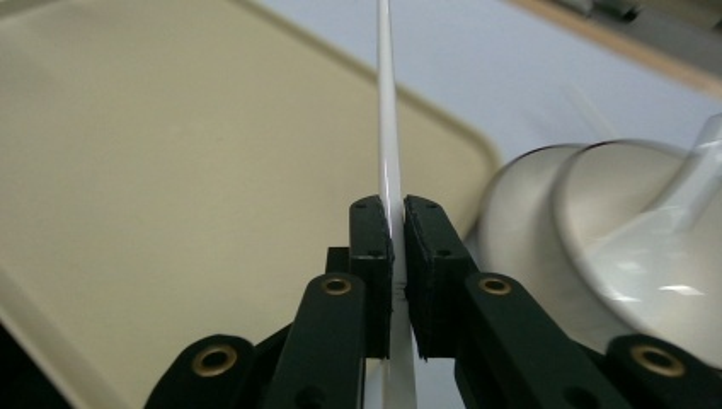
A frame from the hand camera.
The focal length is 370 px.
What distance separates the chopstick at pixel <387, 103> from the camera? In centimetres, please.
13.1
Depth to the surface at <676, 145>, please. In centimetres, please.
31.6
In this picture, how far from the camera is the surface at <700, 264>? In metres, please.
0.172
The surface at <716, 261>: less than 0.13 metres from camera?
No
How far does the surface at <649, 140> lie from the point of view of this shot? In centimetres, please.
31.5
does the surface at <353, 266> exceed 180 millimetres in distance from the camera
No
